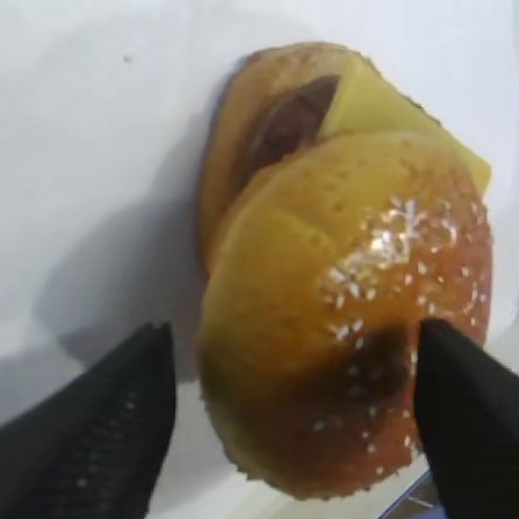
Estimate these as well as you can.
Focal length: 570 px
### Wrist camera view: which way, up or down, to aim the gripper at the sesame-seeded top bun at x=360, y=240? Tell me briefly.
Up, toward the sesame-seeded top bun at x=360, y=240.

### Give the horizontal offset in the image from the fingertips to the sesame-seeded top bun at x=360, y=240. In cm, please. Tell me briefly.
I'd say 1.3 cm right.

